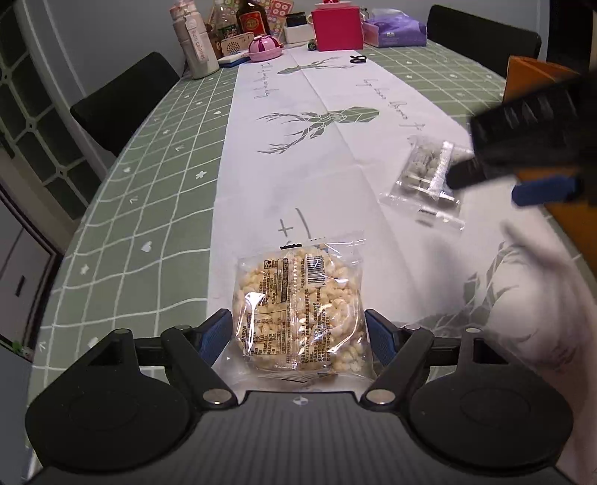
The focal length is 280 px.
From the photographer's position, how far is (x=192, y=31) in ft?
1.68

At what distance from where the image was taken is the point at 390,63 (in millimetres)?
458

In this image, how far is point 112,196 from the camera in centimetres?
32.4

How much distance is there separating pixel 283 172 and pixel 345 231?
0.10m

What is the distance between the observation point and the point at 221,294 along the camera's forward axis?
0.636 feet

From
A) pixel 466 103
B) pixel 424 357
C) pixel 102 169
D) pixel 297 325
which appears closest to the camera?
pixel 424 357

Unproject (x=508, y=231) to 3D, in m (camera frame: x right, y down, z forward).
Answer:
(0.169, -0.014, 0.179)

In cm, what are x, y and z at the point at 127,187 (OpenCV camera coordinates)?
(-23.8, -8.6, 32.8)

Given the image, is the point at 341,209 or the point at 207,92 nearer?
the point at 341,209

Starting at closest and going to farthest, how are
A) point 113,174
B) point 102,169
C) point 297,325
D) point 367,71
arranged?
point 297,325
point 113,174
point 367,71
point 102,169

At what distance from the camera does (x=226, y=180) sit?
0.28m

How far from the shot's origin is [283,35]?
2.383ft

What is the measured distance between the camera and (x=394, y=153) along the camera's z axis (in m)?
0.26

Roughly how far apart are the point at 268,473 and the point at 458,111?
416mm

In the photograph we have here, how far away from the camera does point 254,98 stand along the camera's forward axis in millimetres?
421

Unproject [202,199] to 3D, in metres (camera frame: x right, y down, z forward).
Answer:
(-0.097, -0.050, 0.267)

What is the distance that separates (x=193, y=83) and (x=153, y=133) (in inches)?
11.55

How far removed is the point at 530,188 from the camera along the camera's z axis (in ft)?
0.47

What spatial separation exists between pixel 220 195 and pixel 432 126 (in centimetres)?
25.5

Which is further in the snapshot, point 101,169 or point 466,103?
point 101,169

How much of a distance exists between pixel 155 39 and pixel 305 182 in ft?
3.12

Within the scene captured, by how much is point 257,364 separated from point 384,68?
546mm
